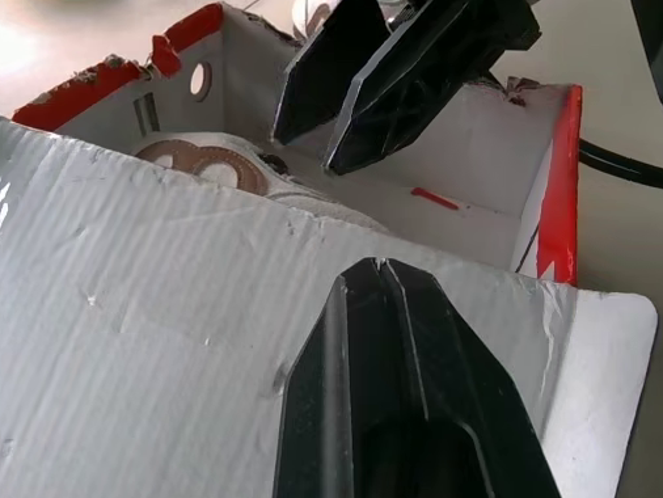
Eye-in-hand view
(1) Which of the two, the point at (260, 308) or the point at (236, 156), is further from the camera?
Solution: the point at (236, 156)
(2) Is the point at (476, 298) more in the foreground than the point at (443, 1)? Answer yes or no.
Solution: yes
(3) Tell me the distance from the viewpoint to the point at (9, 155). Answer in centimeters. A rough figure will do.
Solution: approximately 15 cm
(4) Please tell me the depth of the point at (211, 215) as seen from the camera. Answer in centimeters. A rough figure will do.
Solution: approximately 13 cm
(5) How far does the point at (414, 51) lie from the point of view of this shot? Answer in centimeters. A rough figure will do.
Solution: approximately 15 cm
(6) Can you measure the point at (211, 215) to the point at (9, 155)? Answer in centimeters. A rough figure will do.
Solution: approximately 7 cm
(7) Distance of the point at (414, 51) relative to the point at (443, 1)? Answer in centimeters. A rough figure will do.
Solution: approximately 2 cm
